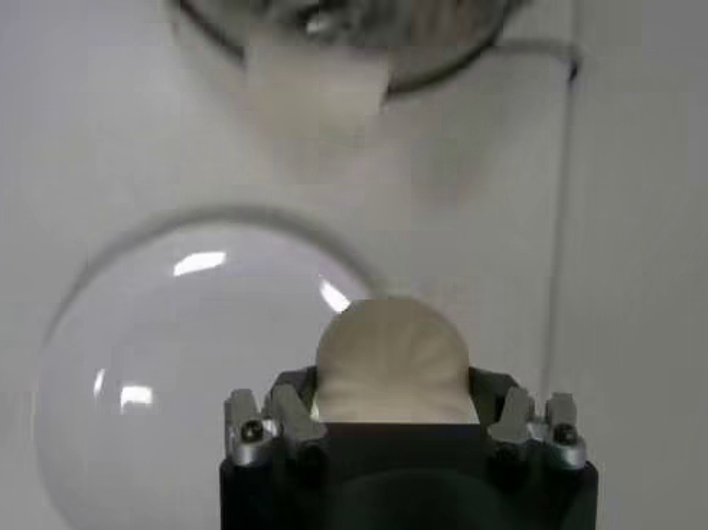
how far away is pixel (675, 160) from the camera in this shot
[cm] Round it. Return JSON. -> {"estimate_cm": 39}
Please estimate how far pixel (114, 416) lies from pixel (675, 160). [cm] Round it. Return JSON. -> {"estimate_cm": 54}
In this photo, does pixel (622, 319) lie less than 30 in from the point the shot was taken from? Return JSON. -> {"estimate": true}
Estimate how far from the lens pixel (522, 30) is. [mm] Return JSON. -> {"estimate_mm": 521}
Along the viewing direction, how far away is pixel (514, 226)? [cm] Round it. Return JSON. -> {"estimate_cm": 51}
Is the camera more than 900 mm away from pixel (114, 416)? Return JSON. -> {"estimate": false}
